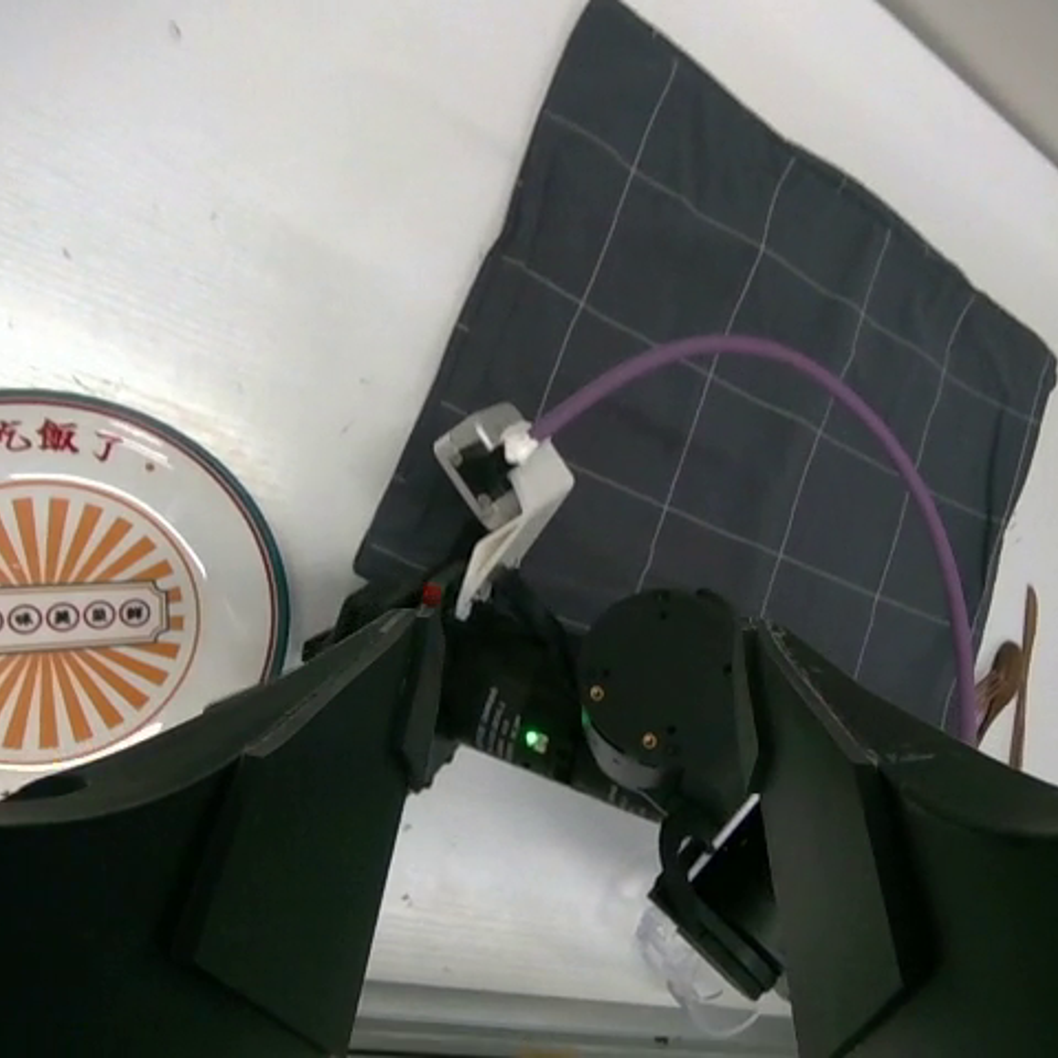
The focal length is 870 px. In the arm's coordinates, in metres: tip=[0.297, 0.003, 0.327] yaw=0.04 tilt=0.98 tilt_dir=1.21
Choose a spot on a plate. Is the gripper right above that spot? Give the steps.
Plate: pixel (100, 589)
Where the gripper would land: (281, 559)
Gap right in the image ≈ -0.077 m
Gap up in the image ≈ -0.012 m
Image right, in the arm's axes = (cos(yaw), sin(yaw)) = (cos(0.04), sin(0.04)) = (0.999, 0.040)
Image up, in the arm's axes = (-sin(yaw), cos(yaw)) = (-0.040, 0.999)
Move = gap right * image right + gap up * image up = -0.077 * (0.999, 0.040) + (-0.012) * (-0.040, 0.999) = (-0.076, -0.015) m
Target = tip + move = (0.297, 0.003) + (-0.076, -0.015) = (0.221, -0.012) m
Length of the move = sqrt((-0.076)^2 + (-0.015)^2) = 0.077 m
Lined up (within 0.02 m)? 0.077 >= 0.02, so no
